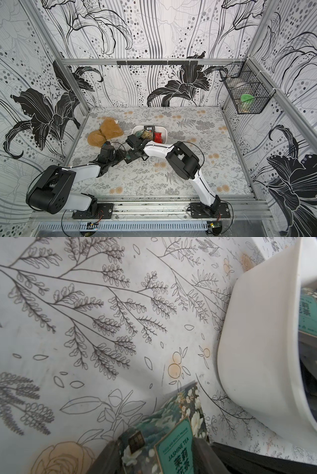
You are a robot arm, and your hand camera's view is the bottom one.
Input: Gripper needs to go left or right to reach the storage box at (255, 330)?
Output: Right, that's it.
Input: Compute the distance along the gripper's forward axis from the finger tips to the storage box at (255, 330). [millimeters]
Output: 56 millimeters or so.
